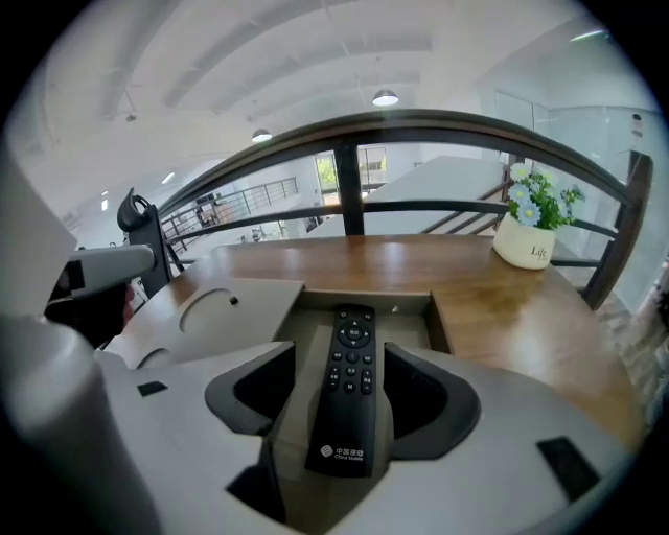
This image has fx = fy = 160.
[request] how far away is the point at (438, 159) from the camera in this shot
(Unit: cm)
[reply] about 133 centimeters
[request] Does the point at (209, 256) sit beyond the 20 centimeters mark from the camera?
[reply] yep
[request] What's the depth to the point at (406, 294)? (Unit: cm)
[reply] about 16 centimeters
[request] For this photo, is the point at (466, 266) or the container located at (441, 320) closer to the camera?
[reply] the container located at (441, 320)
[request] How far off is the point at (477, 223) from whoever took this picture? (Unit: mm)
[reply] about 1558 millimeters
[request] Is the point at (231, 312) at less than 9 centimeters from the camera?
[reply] nope
